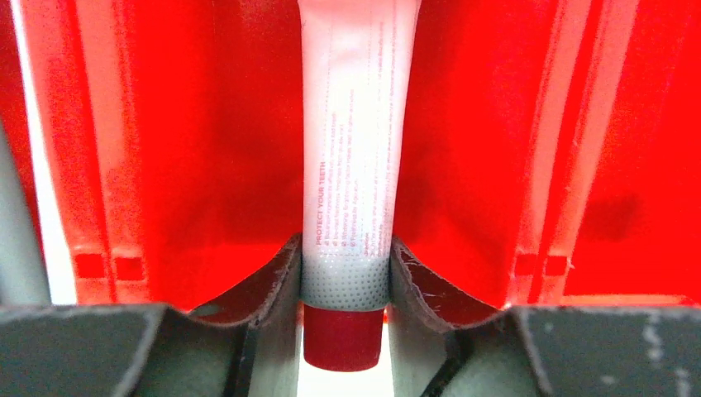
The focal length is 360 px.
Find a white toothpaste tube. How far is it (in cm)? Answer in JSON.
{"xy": [356, 31], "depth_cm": 11.0}
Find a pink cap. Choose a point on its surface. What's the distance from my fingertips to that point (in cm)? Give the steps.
Where the fingertips would meet: at (349, 244), depth: about 14.9 cm
Pink cap: at (341, 332), depth: about 11.9 cm
Ahead = object depth - fingertip depth = 11.9 - 14.9 = -3.0 cm
Right of the fingertips: about -0.2 cm
Down from the fingertips: about 2.6 cm
Total distance = sqrt(ahead^2 + right^2 + down^2) = sqrt((-3.0)^2 + (-0.2)^2 + 2.6^2) = 4.0 cm
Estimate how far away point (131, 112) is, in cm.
8.0
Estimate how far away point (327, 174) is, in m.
0.12
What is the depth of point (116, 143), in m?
0.08
